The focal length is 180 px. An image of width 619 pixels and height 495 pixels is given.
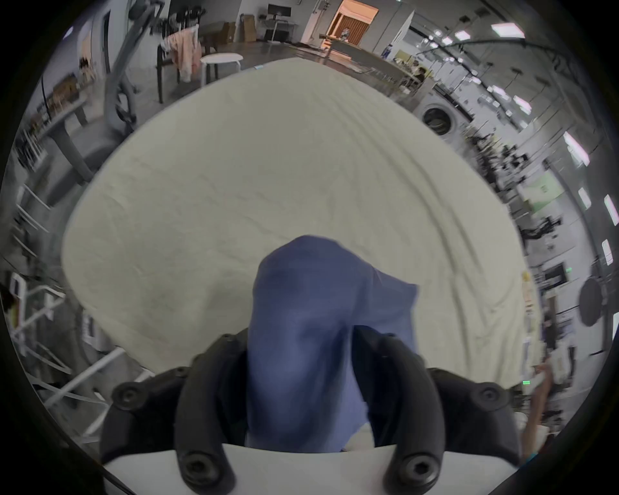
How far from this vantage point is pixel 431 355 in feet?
0.742

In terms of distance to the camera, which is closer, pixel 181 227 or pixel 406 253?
pixel 181 227

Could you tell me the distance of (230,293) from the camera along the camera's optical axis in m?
0.180

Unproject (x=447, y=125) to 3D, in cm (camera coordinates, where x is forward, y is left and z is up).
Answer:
(136.0, -156.0, 138.7)

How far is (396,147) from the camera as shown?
39.9 cm

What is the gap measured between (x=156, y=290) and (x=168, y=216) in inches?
3.54

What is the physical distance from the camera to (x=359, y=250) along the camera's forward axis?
248 millimetres

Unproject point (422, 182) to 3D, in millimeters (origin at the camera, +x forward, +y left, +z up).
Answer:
(376, -277, 161)

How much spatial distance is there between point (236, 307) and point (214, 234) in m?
0.088

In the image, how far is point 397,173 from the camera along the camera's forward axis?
13.67 inches

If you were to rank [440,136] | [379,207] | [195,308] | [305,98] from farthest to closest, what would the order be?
[440,136] → [305,98] → [379,207] → [195,308]

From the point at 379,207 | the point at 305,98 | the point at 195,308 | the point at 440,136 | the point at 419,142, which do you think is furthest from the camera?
the point at 440,136

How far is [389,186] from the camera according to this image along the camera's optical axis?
321 mm

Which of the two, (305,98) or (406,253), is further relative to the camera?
(305,98)

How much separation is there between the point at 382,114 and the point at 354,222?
0.509 meters

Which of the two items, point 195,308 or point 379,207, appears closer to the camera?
point 195,308

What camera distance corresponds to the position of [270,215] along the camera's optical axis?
0.222m

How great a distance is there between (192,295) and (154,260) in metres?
0.063

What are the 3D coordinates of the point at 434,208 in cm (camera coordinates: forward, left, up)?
(35.1, -28.5, 8.9)

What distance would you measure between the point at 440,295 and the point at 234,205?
1.201 ft

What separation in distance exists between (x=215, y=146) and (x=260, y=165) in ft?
0.277

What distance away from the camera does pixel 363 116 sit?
0.416m

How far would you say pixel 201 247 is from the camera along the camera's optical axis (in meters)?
0.184
